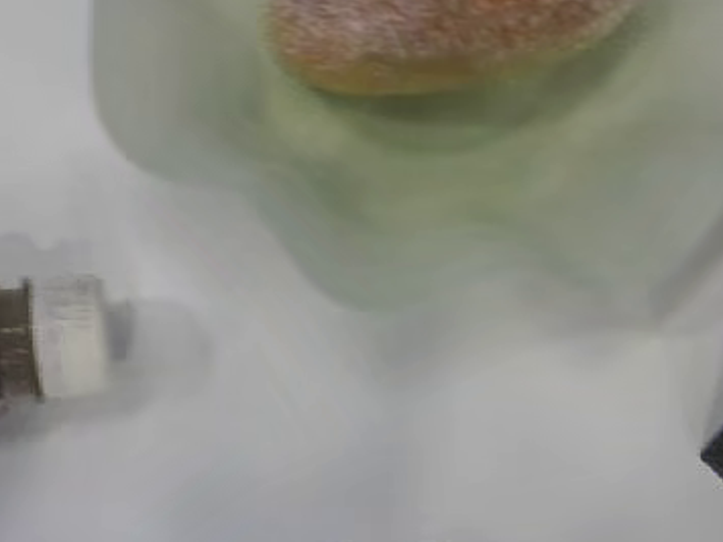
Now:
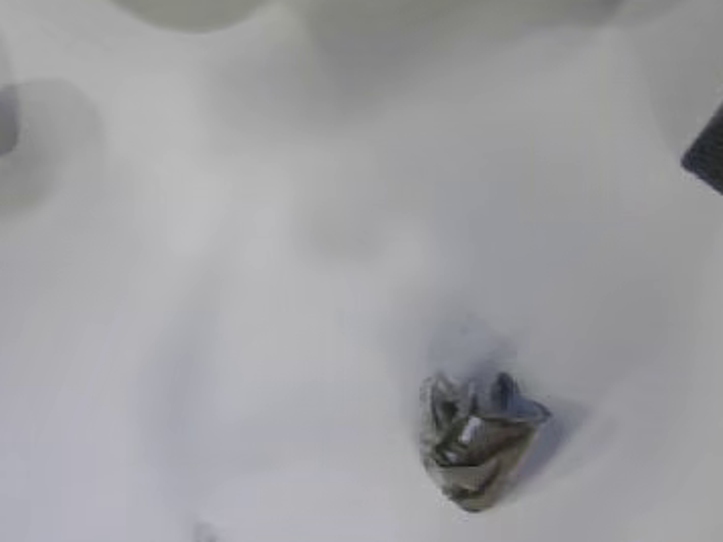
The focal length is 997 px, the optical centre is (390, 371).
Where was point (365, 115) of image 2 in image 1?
[444, 376]
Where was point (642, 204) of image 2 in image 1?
[663, 485]
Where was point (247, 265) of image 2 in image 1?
[326, 494]
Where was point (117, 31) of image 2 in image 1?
[234, 269]
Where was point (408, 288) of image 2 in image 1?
[466, 532]
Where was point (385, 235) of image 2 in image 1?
[451, 482]
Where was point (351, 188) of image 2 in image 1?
[426, 437]
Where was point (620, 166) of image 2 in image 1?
[648, 450]
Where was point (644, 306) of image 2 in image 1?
out of view
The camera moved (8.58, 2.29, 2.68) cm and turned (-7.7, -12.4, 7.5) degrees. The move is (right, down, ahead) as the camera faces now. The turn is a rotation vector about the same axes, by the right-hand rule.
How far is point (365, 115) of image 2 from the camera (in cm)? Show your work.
Same point in image 1: (444, 376)
Lens distortion: small
Corrected for the turn = (444, 376) rotated by (7.7, 12.4, -7.5) degrees = (659, 217)
Shift in x = 659 − 365 = 294 px
Pixels from centre = 659 − 390 = 269 px
Depth = (focal length × move right − pixels from centre × move ahead) / shift = (997 × 8.58 − 269 × 2.68) / 294 = (8554.26 − 720.92) / 294 = 7833.34 / 294 = 26.6 cm
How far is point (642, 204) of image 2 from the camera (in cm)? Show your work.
Same point in image 1: (663, 485)
Lens distortion: small
Corrected for the turn = (663, 485) rotated by (7.7, 12.4, -7.5) degrees = (917, 300)
Shift in x = 917 − 642 = 275 px
Pixels from centre = 917 − 390 = 527 px
Depth = (focal length × move right − pixels from centre × move ahead) / shift = (997 × 8.58 − 527 × 2.68) / 275 = (8554.26 − 1412.36) / 275 = 7141.9 / 275 = 26.0 cm
